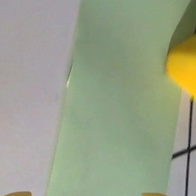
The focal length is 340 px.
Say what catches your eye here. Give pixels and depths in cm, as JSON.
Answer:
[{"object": "paper", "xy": [124, 93], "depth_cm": 18.3}]

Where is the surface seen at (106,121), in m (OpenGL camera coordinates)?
(0.004, -0.013, -0.177)

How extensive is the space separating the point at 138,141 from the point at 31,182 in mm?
74

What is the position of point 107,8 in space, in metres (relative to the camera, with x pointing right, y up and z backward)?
(0.005, 0.044, -0.166)

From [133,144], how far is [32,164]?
68 mm

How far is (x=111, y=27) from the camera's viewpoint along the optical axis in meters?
0.170

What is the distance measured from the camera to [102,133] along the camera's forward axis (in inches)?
6.92

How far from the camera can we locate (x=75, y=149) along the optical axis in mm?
164

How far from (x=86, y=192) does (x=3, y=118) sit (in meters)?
0.065

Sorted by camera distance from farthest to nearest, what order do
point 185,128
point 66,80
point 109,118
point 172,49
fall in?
point 185,128
point 172,49
point 109,118
point 66,80

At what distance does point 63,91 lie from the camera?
0.154 m

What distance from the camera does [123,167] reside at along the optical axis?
192 millimetres

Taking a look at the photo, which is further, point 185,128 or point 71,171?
point 185,128

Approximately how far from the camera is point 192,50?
7.51 inches

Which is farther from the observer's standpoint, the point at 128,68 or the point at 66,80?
the point at 128,68

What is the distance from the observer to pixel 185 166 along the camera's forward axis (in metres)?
0.240

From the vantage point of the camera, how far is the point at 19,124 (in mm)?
140

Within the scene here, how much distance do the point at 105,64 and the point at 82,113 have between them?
0.092ft
